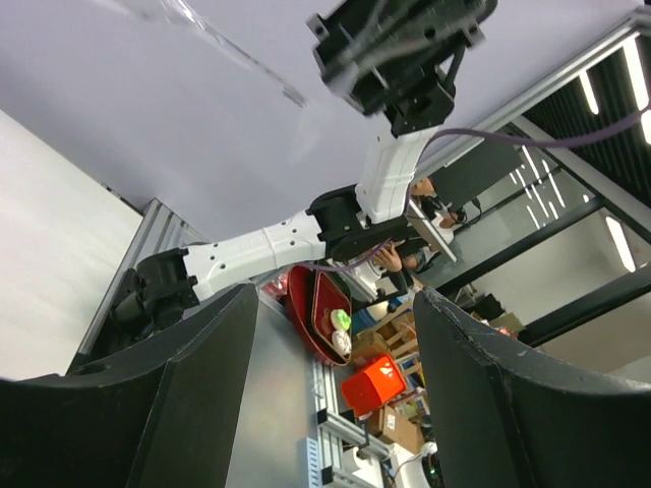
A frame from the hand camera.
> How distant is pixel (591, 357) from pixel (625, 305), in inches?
22.3 in
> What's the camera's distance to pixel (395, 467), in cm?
94.9 cm
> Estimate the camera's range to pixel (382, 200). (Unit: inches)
21.0 in
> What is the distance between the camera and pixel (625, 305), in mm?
3618 mm
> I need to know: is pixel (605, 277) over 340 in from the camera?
No
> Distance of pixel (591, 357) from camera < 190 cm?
No
